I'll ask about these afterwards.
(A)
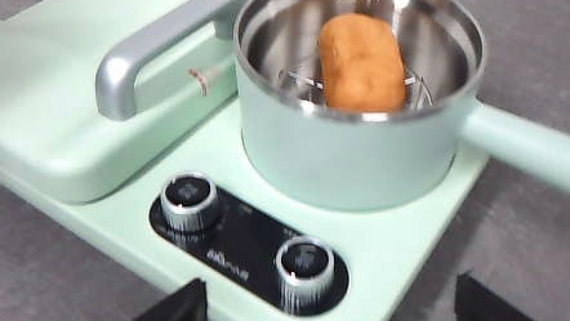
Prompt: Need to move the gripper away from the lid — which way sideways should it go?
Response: right

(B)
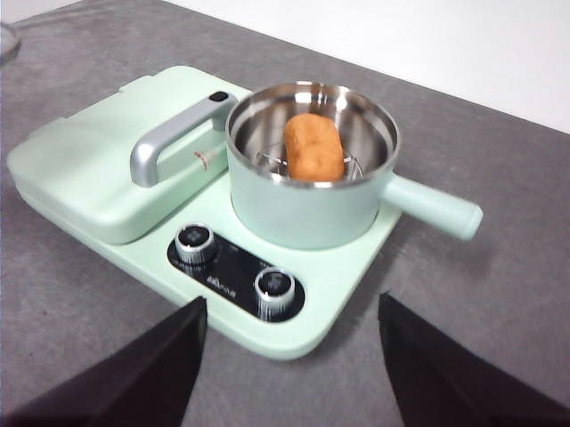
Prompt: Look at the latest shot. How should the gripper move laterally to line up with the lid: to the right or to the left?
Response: left

